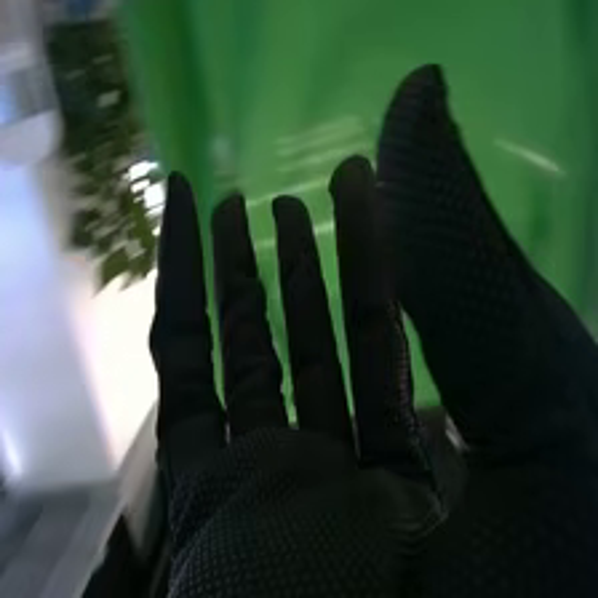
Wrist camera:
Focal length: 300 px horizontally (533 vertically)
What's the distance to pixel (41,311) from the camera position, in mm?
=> 2309 millimetres
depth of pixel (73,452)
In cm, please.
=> 258.0 centimetres
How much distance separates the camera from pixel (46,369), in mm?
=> 2411 millimetres
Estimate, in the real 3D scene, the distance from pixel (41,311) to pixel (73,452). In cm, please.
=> 74.7 centimetres
